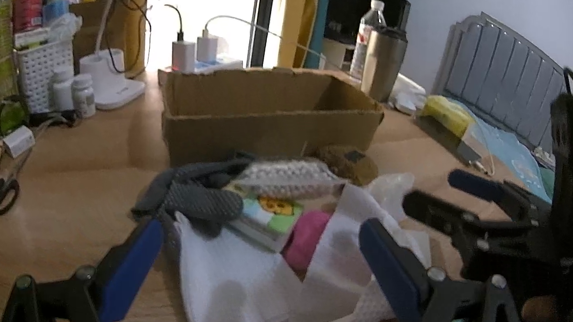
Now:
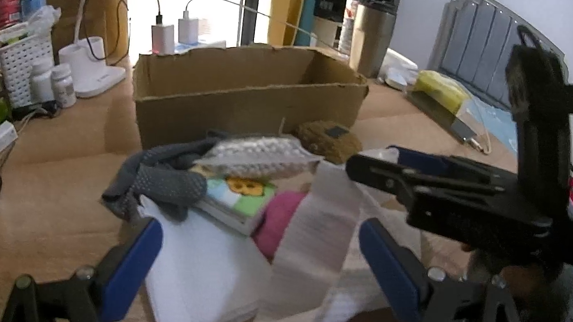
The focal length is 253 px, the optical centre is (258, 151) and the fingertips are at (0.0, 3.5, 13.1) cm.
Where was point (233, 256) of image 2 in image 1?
[265, 271]
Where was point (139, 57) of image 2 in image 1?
[161, 74]
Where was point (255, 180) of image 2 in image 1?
[284, 200]
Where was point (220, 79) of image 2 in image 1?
[243, 101]
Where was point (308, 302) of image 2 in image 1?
[337, 311]
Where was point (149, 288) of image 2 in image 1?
[186, 301]
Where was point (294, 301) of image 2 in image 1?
[324, 311]
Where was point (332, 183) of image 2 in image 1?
[356, 204]
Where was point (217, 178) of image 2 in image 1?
[250, 197]
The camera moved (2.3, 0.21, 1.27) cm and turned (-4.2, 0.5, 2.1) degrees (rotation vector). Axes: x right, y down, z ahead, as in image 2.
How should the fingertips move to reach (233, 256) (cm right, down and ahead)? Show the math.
Match in image 1: (265, 271)
Lens distortion: small
With the camera's turn undone = (265, 271) rotated by (4.2, -0.5, -2.1) degrees = (267, 249)
Disparity in x = 267 - 233 = 34 px
Pixels from centre = 267 - 258 = 9 px
Depth = (focal length * move right - pixels from centre * move ahead) / disparity = (253 * 2.3 - 9 * 1.27) / 34 = (581.9 - 11.43) / 34 = 570.47 / 34 = 16.8 cm
Right of the camera ~ -1.8 cm
Down from the camera ~ 7.5 cm
From the fingertips = (right, down, depth) - fingertips = (-1.8, 7.5, 16.8) - (0.0, 3.5, 13.1) = (-1.8, 4.0, 3.7) cm
If I closed now, would that point be between the fingertips? no
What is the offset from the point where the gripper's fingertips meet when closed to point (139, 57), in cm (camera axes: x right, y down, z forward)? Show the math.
Match in image 1: (161, 74)
Lens distortion: too large to triangulate
Estimated depth ~ 26.5 cm
Right of the camera ~ -14.3 cm
Down from the camera ~ -11.3 cm
From the fingertips = (right, down, depth) - fingertips = (-14.3, -11.3, 26.5) - (0.0, 3.5, 13.1) = (-14.3, -14.8, 13.4) cm
If I closed now, would that point be between the fingertips? no
